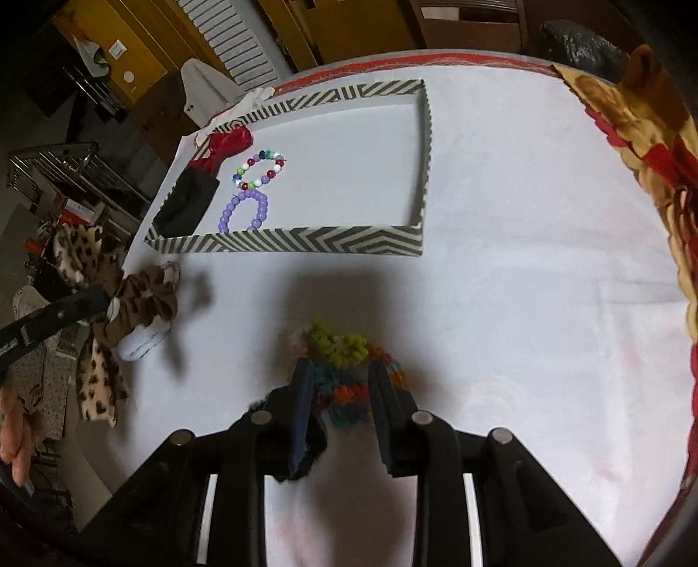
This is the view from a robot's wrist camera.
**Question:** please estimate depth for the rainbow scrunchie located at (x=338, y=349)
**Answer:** around 169 mm

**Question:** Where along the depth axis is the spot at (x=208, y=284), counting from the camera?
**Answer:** around 246 mm

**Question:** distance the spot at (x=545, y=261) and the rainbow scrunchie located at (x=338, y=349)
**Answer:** around 163 mm

